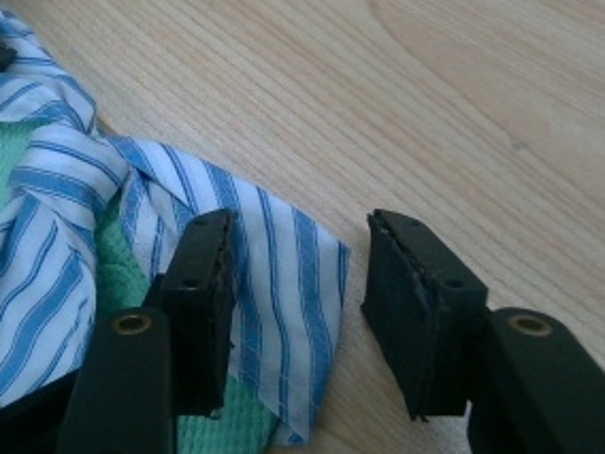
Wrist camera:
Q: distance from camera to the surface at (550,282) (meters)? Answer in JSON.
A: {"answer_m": 0.114}
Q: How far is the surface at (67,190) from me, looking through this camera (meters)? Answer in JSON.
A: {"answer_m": 0.093}
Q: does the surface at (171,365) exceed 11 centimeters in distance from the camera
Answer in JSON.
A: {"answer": false}
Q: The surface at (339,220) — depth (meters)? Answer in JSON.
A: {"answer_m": 0.117}
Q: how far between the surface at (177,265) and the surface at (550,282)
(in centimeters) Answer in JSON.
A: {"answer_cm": 8.9}
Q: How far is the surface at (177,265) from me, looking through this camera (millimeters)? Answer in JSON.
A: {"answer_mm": 72}
